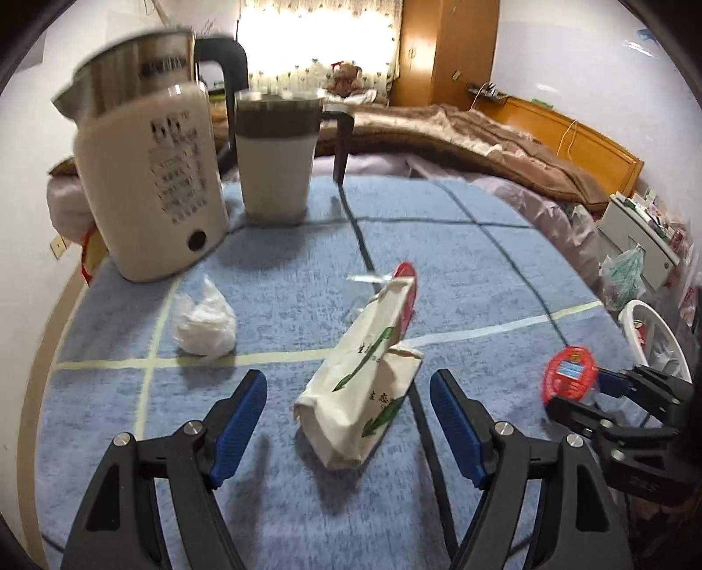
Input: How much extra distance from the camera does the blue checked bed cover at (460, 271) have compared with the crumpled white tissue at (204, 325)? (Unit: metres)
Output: The blue checked bed cover at (460, 271) is 0.098 m farther back.
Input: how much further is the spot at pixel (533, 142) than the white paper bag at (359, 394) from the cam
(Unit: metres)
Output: The spot at pixel (533, 142) is farther by 0.954 m.
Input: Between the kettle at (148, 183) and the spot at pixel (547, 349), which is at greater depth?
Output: The spot at pixel (547, 349) sits farther back.
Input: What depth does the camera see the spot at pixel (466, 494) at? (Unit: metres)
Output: Roughly 0.107 m.
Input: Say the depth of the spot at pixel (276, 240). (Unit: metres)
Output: Roughly 0.242 m.
